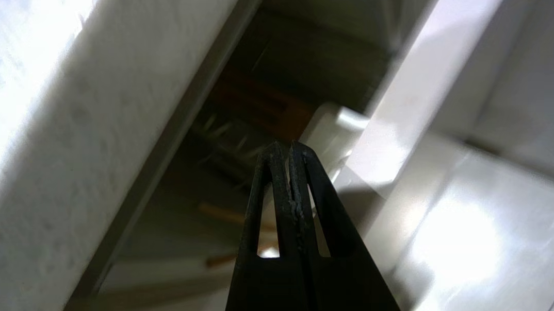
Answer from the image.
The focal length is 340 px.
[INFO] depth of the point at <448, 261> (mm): 797
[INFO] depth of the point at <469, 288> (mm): 767
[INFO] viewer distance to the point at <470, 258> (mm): 778
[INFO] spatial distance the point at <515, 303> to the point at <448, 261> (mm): 147
